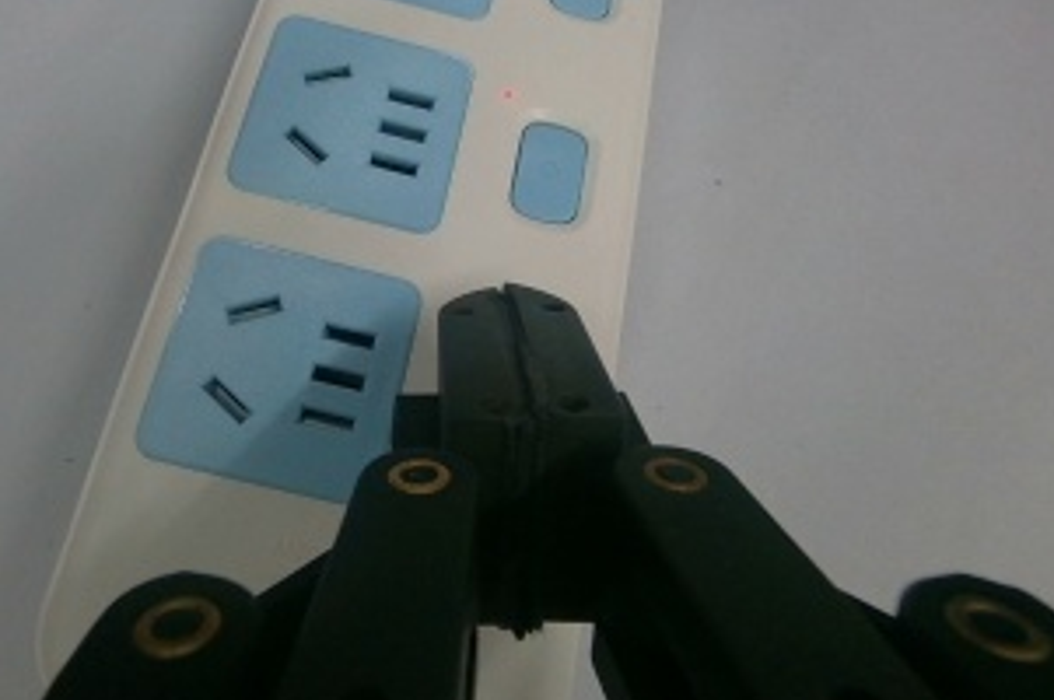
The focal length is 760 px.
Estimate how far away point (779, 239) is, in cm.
16.2
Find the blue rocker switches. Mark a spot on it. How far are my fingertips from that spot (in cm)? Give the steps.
Where the fingertips would meet: at (495, 355), depth ≈ 11.4 cm
Blue rocker switches: at (548, 173), depth ≈ 12.7 cm
Ahead = object depth − fingertip depth = 12.7 − 11.4 = 1.3 cm
Right of the fingertips ≈ 1.0 cm
Down from the fingertips ≈ -2.9 cm
Total distance = √(ahead² + right² + down²) = √(1.3² + 1.0² + (-2.9)²) = 3.3 cm
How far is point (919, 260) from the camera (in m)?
0.165
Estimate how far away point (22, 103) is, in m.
0.150
